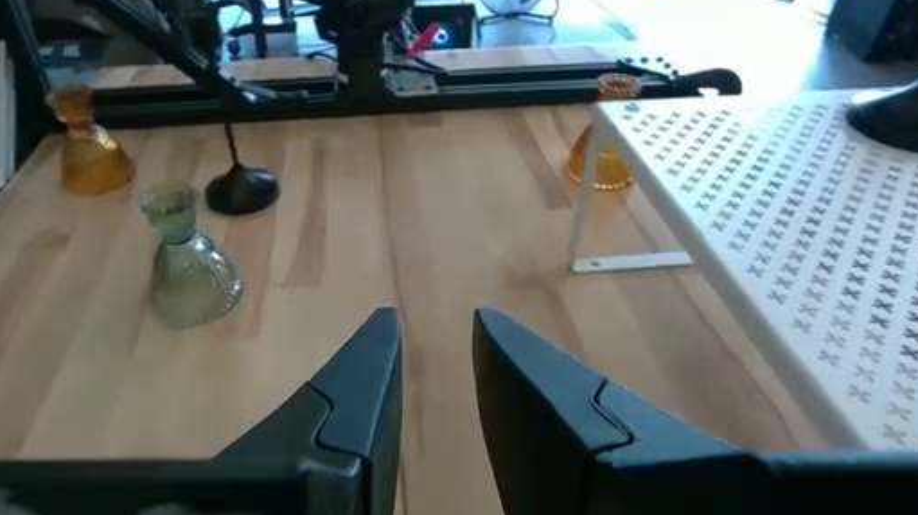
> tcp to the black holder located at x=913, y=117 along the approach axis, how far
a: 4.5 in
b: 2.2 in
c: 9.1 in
c
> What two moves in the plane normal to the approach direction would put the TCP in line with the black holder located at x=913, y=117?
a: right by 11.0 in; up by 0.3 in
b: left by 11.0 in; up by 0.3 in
a
